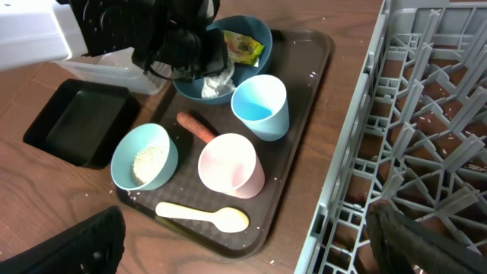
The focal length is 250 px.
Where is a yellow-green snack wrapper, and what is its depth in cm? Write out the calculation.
Position in the image: (246, 49)
Opposite edges: (237, 61), (244, 36)
Apparent span = sqrt((244 - 237)^2 + (61 - 36)^2) = 26 px
Physical span: about 5.0 cm
Depth = focal length * physical span / apparent span = 250 * 5.0 / 26 = 48.1 cm
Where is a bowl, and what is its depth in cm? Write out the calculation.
Position in the image: (148, 135)
Opposite edges: (142, 125), (145, 190)
Apparent span = sqrt((145 - 142)^2 + (190 - 125)^2) = 65 px
Physical span: about 11.5 cm
Depth = focal length * physical span / apparent span = 250 * 11.5 / 65 = 44.2 cm
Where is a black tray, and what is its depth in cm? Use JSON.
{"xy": [301, 49], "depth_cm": 45.3}
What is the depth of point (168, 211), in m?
0.391
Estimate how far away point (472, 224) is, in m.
0.250
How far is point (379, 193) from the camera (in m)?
0.293
